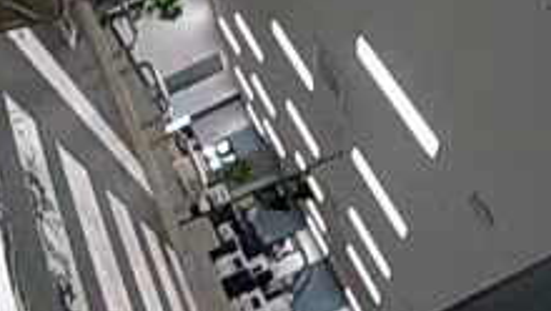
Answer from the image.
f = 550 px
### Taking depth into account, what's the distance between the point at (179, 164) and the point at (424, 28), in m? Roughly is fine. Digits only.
4.7

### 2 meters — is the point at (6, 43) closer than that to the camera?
No.

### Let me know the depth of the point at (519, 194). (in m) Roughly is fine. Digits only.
3.8

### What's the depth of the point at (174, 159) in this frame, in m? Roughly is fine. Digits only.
7.9

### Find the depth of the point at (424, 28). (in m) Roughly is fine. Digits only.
3.9

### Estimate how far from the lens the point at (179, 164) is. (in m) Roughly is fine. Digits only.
7.9

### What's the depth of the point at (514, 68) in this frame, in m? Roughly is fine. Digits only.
3.2

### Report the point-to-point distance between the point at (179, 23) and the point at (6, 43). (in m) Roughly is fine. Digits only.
4.1

